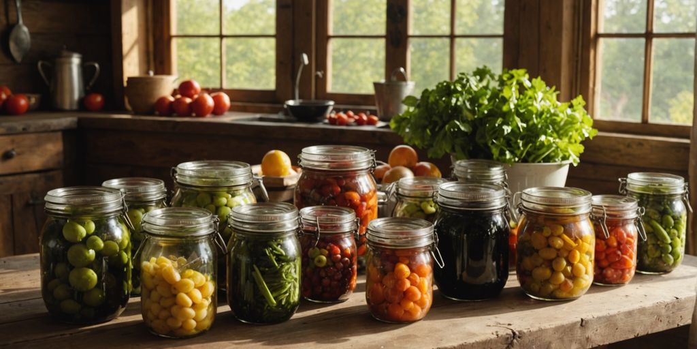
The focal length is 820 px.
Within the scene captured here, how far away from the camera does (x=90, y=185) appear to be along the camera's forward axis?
12.8ft

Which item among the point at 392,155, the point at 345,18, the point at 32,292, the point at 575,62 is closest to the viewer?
the point at 32,292

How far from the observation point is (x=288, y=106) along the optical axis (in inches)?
140

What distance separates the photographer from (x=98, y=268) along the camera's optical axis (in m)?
1.22

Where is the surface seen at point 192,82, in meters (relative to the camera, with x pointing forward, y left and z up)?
(3.95, 0.75, 0.45)

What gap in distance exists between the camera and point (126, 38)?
4.10 metres

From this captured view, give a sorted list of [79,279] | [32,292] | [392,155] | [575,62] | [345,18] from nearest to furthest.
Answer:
[79,279]
[32,292]
[392,155]
[575,62]
[345,18]

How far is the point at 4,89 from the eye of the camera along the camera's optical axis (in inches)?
150

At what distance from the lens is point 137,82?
12.6ft

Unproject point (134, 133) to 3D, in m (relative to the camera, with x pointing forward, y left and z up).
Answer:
(3.73, 0.98, 0.18)

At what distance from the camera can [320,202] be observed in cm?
147

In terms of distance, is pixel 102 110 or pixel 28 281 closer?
pixel 28 281

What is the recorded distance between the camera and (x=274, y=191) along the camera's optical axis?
212 cm

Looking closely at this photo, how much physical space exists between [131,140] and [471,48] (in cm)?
158

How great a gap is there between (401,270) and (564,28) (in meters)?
2.12

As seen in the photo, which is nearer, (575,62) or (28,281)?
(28,281)

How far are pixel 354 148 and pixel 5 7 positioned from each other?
2.97m

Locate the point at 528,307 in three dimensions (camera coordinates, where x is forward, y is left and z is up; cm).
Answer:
(136, -30, -22)

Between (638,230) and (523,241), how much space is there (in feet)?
0.99

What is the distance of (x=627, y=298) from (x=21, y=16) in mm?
3436

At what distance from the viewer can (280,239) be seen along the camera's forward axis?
123cm

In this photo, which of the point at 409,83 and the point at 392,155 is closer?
the point at 392,155

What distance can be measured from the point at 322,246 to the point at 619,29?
84.1 inches
